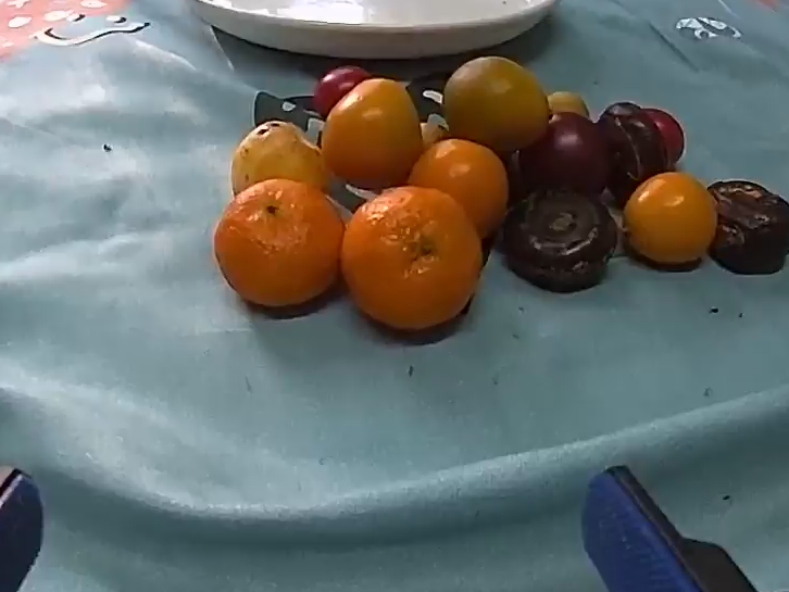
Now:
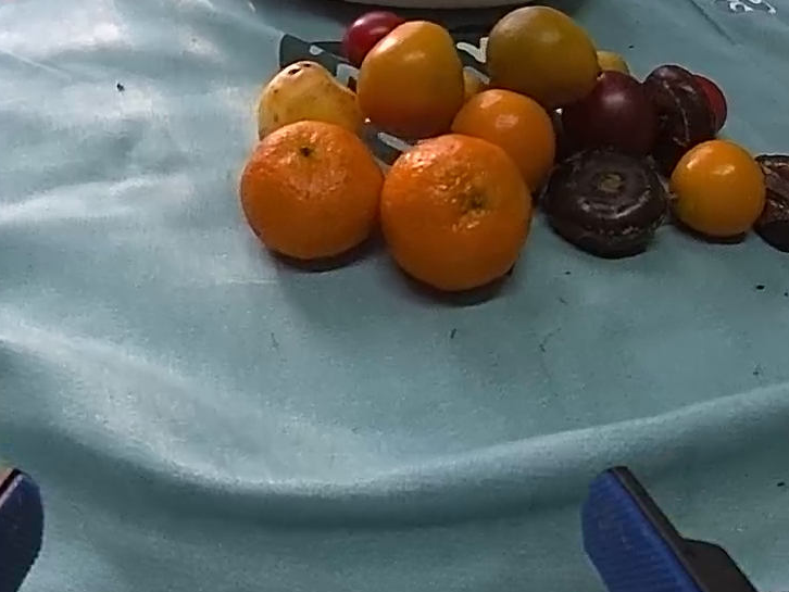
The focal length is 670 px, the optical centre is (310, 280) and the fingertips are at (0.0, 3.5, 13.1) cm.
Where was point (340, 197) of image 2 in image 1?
[302, 250]
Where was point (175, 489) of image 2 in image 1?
[155, 516]
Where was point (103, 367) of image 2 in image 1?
[94, 411]
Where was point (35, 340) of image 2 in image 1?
[33, 388]
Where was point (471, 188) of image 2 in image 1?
[420, 237]
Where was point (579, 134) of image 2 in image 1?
[533, 175]
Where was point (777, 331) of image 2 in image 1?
[730, 352]
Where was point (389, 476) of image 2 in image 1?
[344, 499]
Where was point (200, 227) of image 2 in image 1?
[181, 280]
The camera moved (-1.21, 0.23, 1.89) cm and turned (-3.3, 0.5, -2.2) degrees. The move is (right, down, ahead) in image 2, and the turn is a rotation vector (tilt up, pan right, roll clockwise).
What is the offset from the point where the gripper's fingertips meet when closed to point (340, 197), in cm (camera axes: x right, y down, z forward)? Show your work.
Same point in image 1: (302, 250)
Lens distortion: small
Corrected for the turn = (302, 250) rotated by (3.3, -0.5, 2.2) degrees = (298, 211)
Shift in x = 298 - 340 = -42 px
Pixels from centre = 298 - 310 = -12 px
Depth = (focal length * move right - pixels from centre * move ahead) / shift = (670 * (-1.21) - (-12) * 1.89) / (-42) = (-810.7 - (-22.68)) / (-42) = -788.02 / (-42) = 18.8 cm
Right of the camera = (x - centre x) * depth / focal length = (340 - 310) * 18.8 / 670 = 0.8 cm
Down from the camera = (y - centre y) * depth / focal length = (197 - 280) * 18.8 / 670 = -2.3 cm
Offset = (right, down, depth) - fingertips = (0.8, -2.3, 18.8) - (0.0, 3.5, 13.1) = (0.8, -5.8, 5.7) cm
Would the fingertips close on that exact spot? no
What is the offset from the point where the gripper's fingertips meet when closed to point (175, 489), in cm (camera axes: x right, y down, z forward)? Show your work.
Same point in image 1: (155, 516)
Lens distortion: too large to triangulate
Depth: about 14.2 cm
Right of the camera: about -3.0 cm
Down from the camera: about 4.7 cm
Offset = (right, down, depth) - fingertips = (-3.0, 4.7, 14.2) - (0.0, 3.5, 13.1) = (-3.0, 1.2, 1.1) cm
Would the fingertips close on that exact spot? maybe
